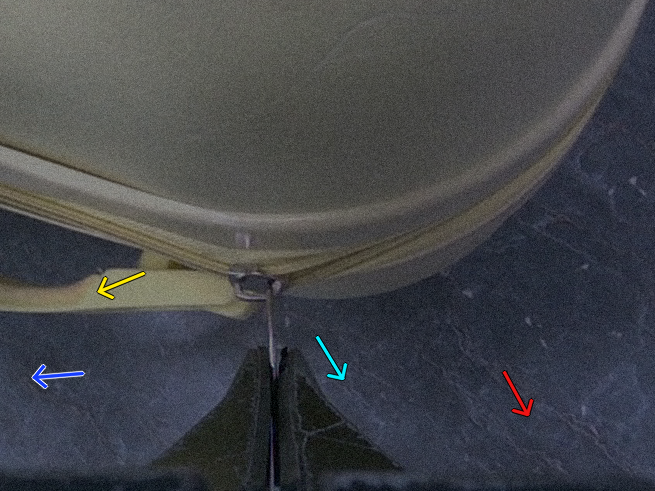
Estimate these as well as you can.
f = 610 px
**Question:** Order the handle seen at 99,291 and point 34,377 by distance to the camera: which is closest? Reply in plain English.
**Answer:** The handle seen at 99,291, it seems.

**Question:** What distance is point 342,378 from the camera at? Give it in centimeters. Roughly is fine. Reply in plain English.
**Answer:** I'd say 26 cm.

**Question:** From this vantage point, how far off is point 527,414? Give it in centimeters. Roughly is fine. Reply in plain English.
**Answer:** About 25 cm from the camera.

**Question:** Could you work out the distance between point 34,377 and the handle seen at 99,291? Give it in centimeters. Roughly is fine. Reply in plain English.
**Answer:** 11 cm or so.

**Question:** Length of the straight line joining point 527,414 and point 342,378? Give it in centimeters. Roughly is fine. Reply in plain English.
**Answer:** About 8 cm, straight-line.

